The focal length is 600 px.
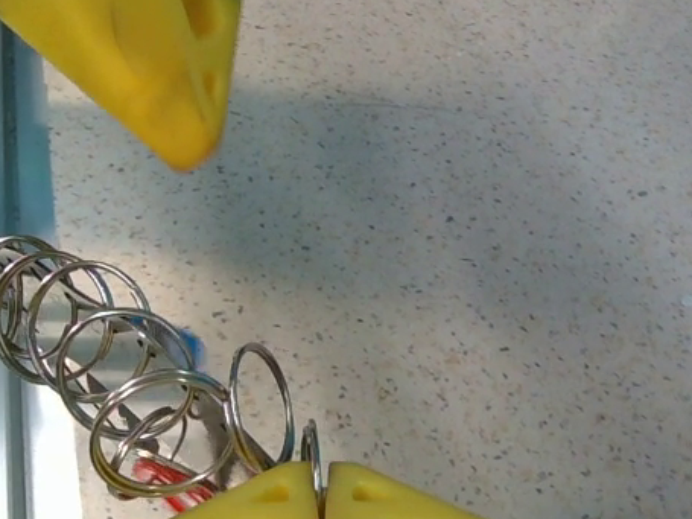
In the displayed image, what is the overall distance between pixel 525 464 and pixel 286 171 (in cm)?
18.3

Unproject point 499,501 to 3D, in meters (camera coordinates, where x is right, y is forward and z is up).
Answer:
(0.060, 0.231, -0.094)

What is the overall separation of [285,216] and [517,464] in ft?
0.514

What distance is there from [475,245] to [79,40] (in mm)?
216

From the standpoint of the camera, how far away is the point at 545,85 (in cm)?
36.3

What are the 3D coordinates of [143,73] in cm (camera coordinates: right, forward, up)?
(-4.1, 12.0, 3.8)

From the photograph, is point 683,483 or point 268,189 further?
point 268,189

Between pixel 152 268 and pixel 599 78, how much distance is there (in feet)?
0.933

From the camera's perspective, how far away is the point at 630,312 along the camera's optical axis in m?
0.280

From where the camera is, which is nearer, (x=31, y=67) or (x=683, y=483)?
(x=683, y=483)

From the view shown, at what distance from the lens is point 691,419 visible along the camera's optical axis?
25.3 centimetres

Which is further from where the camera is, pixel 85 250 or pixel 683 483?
pixel 85 250

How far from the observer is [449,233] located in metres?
0.300

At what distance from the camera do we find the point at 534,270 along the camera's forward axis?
29.1 centimetres

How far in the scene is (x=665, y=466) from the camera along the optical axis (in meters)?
0.242

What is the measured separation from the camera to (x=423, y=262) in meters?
0.290

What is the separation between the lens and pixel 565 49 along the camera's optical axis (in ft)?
1.255
